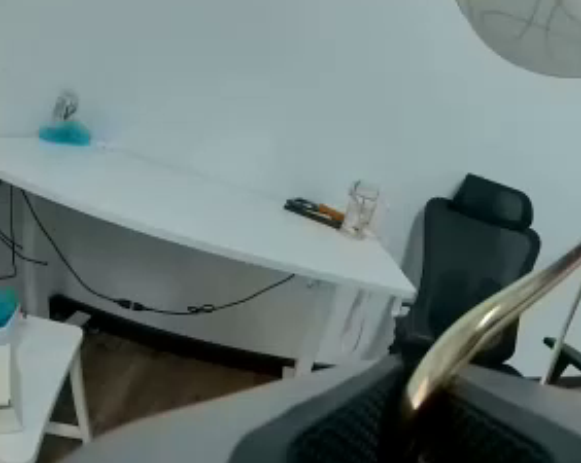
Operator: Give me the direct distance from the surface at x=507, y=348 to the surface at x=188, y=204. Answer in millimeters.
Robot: 1161 millimeters.
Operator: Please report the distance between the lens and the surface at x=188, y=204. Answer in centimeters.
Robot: 79 centimeters.
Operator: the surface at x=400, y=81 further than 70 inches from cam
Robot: No.
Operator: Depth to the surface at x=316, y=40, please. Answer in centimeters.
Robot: 100 centimeters.
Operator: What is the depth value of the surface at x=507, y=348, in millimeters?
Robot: 937 millimeters.
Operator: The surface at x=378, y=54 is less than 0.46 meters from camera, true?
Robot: No.
